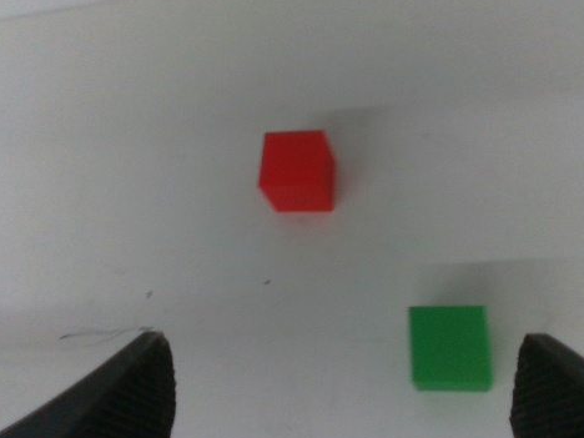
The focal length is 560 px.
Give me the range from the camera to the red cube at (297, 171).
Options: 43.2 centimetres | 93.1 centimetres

43.2 centimetres

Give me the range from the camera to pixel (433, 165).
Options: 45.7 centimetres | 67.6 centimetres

45.7 centimetres

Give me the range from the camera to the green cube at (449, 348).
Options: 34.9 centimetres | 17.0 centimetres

34.9 centimetres

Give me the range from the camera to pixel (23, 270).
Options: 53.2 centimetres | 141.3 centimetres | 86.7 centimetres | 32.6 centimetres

53.2 centimetres

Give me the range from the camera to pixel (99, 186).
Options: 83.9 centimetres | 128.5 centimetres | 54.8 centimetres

54.8 centimetres

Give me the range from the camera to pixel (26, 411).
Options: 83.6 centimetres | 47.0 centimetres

47.0 centimetres

